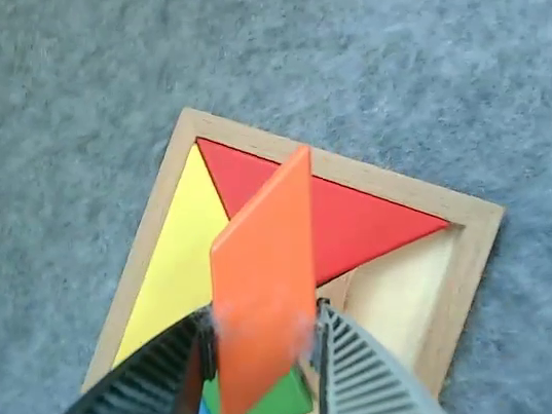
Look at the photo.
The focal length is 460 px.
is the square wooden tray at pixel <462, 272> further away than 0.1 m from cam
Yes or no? yes
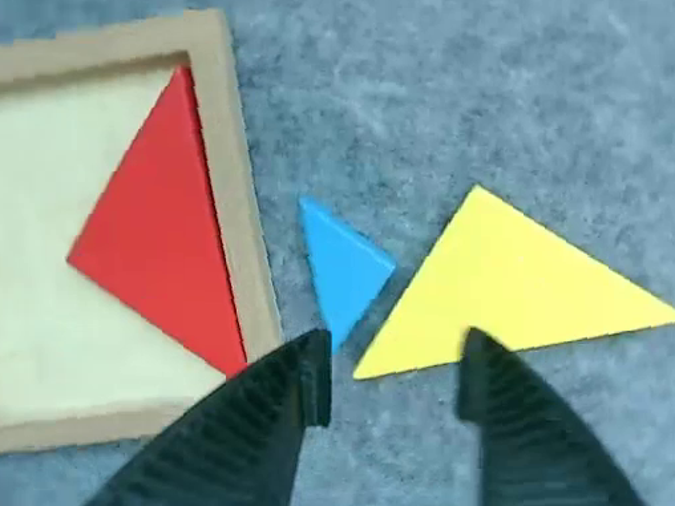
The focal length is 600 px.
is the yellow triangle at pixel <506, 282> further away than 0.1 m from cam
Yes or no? yes
